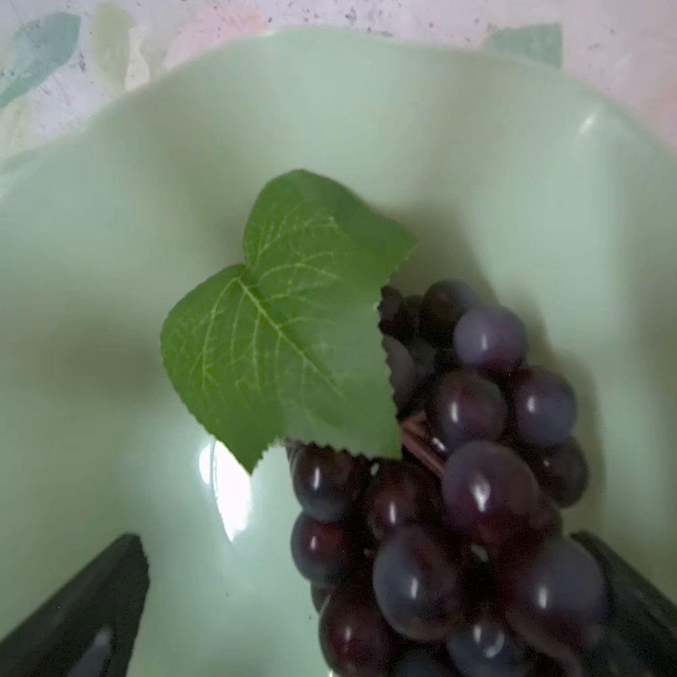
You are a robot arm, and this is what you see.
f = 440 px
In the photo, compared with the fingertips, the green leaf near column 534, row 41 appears higher.
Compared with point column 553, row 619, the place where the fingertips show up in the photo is higher.
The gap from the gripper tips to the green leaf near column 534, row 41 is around 164 mm.
